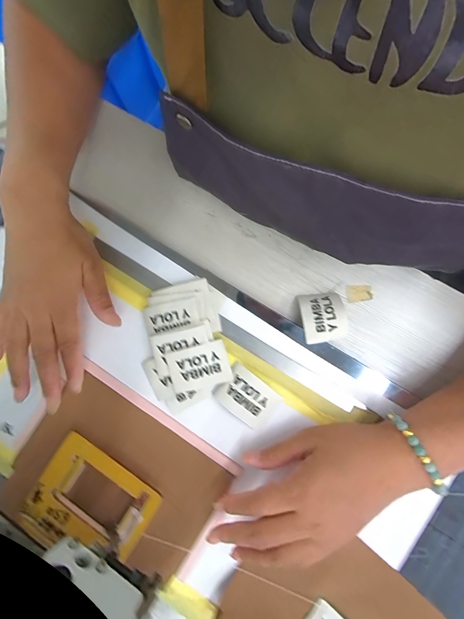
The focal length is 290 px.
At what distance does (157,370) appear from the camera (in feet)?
0.939

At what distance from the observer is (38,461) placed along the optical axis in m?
0.290

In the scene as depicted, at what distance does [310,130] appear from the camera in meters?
0.179

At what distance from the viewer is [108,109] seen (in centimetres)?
33.9

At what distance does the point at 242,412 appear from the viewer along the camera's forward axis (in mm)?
277

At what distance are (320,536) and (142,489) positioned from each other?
15.5 centimetres

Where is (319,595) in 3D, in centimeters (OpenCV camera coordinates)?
(7.6, 24.9, 25.4)

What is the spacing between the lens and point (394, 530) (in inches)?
10.73

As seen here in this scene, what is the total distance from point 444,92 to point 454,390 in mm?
217

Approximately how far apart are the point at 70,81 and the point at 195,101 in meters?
0.188

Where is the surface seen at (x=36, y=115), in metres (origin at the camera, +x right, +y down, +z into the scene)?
(-0.184, -0.182, 0.274)

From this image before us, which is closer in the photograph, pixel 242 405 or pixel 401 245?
pixel 401 245

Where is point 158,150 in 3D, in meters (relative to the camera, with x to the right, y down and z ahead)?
(-0.085, -0.183, 0.337)

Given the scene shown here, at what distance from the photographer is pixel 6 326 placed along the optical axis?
264 mm

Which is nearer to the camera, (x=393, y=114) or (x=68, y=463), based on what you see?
(x=393, y=114)

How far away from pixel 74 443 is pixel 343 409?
0.254 metres

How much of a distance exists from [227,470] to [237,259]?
0.693 feet

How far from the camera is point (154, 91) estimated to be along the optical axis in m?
0.506

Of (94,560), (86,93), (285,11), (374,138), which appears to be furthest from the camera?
(86,93)

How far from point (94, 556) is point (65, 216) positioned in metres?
0.267

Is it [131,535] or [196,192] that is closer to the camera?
[131,535]

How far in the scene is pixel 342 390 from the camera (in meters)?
0.286

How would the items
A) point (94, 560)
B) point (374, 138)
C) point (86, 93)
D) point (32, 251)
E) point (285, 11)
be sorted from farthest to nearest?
point (86, 93), point (32, 251), point (94, 560), point (374, 138), point (285, 11)
